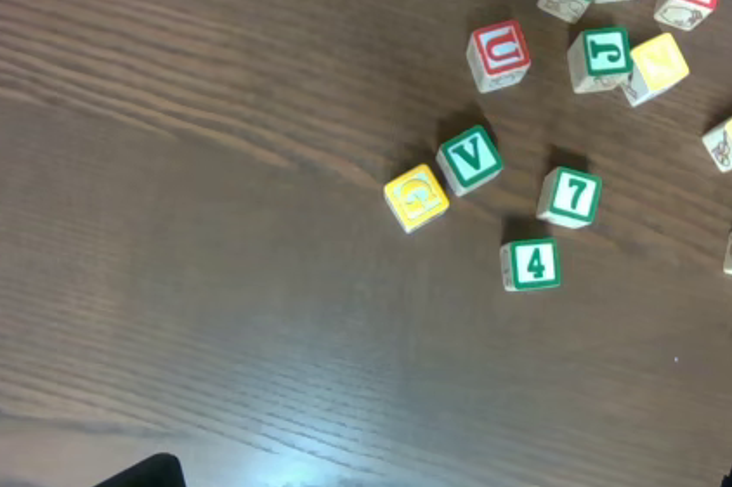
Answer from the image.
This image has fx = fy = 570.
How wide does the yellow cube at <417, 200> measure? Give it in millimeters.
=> It's about 33 mm across.
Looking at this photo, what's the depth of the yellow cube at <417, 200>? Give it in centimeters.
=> That's 34.1 cm.
